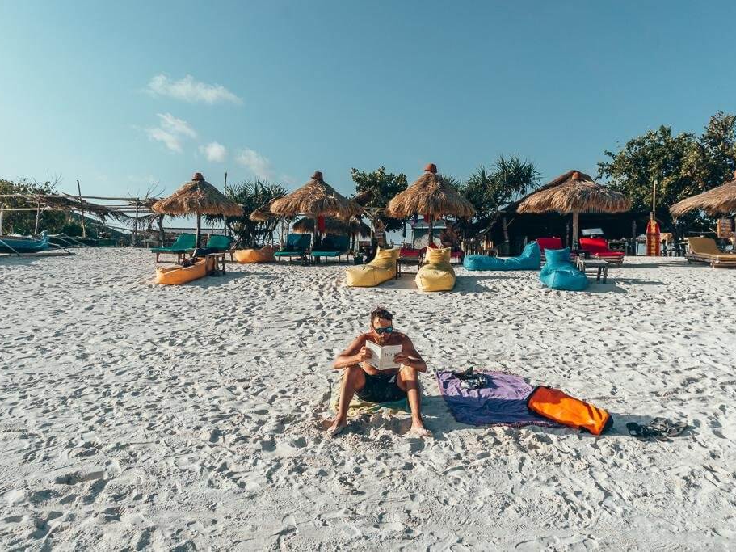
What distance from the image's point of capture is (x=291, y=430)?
121 inches

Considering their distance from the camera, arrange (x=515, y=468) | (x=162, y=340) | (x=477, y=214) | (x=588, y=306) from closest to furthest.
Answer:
(x=515, y=468), (x=162, y=340), (x=588, y=306), (x=477, y=214)

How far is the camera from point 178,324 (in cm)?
607

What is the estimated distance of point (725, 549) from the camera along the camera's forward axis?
1.90 meters

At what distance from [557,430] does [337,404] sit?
4.90 feet

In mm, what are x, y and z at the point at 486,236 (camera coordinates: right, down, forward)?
(4948, -1645, 18994)

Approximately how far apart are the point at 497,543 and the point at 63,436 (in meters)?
2.67

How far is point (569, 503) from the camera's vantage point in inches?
88.7

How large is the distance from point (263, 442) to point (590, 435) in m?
2.07

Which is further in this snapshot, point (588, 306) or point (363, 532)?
point (588, 306)

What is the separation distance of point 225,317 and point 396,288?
311 centimetres

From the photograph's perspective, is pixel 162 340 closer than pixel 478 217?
Yes

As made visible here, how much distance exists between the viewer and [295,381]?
3.99m

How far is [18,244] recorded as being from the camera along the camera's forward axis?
1260 centimetres

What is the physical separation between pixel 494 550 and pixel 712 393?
8.75ft

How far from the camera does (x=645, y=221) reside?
1725cm

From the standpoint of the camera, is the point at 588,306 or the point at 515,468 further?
the point at 588,306

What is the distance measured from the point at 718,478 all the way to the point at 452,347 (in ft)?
9.04

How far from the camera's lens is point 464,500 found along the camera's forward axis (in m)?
2.30

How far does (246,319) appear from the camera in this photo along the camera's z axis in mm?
6328

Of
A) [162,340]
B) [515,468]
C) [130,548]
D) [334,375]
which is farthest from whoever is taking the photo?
[162,340]

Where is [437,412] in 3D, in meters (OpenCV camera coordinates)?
(0.50, 0.98, 3.30)

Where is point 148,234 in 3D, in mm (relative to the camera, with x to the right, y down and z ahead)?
(-9127, -1714, 19353)
